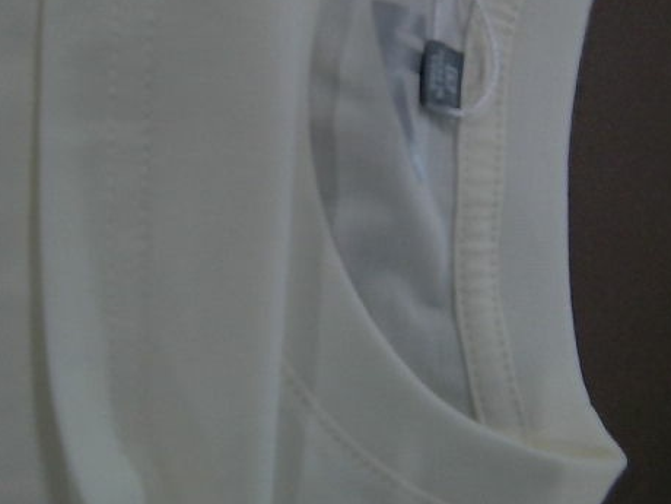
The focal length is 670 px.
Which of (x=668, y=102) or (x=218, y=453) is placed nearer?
(x=218, y=453)

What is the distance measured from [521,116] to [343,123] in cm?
4.2

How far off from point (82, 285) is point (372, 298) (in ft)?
0.199

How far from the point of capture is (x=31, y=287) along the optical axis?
0.131 meters

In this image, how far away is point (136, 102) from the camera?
0.134 metres

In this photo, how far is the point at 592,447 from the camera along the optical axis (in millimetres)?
162

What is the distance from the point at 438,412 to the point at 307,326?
37 mm

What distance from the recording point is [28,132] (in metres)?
0.130

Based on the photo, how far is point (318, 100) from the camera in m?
0.144

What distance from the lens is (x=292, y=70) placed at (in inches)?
5.56

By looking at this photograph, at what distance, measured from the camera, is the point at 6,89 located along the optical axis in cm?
12.9

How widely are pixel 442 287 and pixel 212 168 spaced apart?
5.7cm

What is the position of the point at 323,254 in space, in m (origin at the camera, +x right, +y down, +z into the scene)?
(-0.003, 0.001, 0.145)

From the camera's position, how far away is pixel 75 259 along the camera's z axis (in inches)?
5.23

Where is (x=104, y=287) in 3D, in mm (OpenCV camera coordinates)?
(-46, 7, 134)

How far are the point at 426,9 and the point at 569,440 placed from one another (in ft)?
0.343

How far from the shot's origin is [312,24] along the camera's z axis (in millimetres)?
143

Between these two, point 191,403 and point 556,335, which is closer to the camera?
point 191,403

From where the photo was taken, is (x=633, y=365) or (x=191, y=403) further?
(x=633, y=365)

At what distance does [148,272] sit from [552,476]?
10.4cm

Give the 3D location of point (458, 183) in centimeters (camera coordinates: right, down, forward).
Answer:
(2.8, -1.5, 15.2)
